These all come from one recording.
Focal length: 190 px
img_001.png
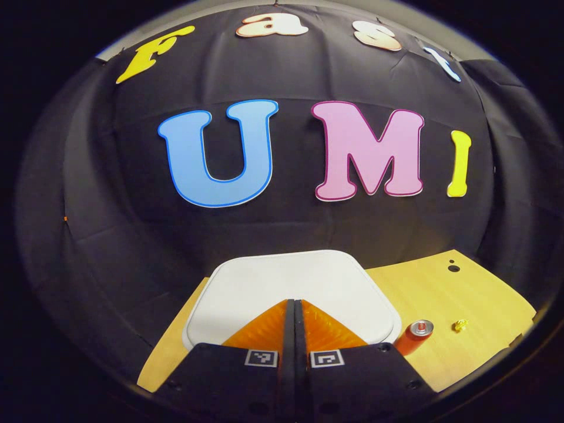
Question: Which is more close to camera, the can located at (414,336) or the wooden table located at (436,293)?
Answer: The can

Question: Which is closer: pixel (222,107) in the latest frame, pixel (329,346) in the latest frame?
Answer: Pixel (329,346) in the latest frame

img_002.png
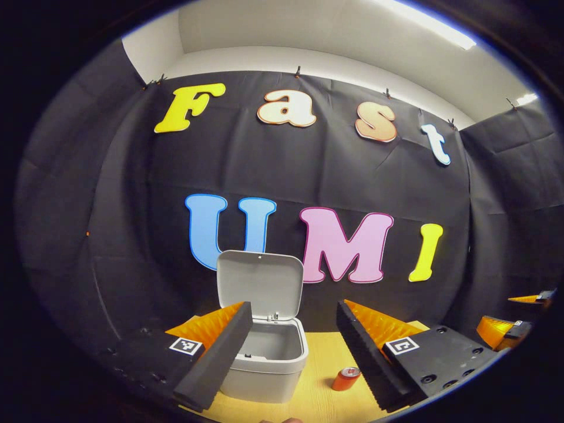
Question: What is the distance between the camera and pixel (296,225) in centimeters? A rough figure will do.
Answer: 65 cm

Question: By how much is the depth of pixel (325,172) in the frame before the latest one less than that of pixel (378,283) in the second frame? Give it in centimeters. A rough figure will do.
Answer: 16 cm

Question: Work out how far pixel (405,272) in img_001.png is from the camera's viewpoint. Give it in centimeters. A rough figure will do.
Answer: 57 cm

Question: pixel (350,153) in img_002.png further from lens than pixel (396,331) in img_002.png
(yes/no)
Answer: Yes

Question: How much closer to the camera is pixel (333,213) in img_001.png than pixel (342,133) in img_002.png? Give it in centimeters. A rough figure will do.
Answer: 13 cm

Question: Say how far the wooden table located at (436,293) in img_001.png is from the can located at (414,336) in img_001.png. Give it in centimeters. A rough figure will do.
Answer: 33 cm

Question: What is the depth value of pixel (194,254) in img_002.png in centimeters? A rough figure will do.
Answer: 64 cm

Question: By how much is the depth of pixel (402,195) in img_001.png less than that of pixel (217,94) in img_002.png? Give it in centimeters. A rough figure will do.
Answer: 16 cm

